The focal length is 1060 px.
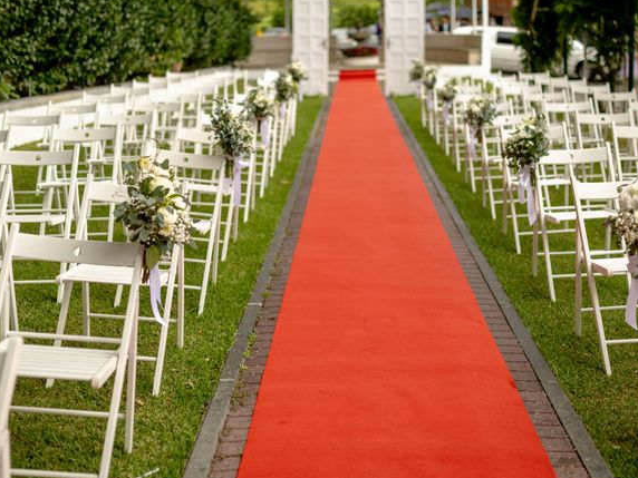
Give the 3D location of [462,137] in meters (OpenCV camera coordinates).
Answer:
(2.39, -1.69, 17.74)

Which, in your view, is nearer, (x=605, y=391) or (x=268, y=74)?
(x=605, y=391)

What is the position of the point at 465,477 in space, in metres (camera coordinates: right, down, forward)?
(0.66, 1.08, 4.82)

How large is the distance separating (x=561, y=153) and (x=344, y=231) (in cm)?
302

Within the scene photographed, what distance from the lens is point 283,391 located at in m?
5.98

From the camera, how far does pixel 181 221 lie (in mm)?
5162

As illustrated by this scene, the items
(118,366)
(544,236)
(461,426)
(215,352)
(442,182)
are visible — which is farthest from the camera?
(442,182)

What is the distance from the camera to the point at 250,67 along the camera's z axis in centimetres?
4228

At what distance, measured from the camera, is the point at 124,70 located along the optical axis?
73.9ft

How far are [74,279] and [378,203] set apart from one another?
6.99 metres

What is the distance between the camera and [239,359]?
653cm

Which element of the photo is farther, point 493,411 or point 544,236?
point 544,236

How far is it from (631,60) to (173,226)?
1354cm

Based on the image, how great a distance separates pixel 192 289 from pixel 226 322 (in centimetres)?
82

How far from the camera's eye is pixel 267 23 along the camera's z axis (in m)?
70.1

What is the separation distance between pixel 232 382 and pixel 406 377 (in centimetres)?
102

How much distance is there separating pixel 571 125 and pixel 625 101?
3577 millimetres

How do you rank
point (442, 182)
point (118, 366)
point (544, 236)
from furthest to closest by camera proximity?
point (442, 182)
point (544, 236)
point (118, 366)

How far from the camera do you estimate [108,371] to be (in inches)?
178

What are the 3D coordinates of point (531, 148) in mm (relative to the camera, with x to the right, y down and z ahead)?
(1705, -725, 8538)

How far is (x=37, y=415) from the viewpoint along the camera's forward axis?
221 inches

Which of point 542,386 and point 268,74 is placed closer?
point 542,386

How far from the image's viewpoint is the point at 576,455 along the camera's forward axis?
16.8 ft
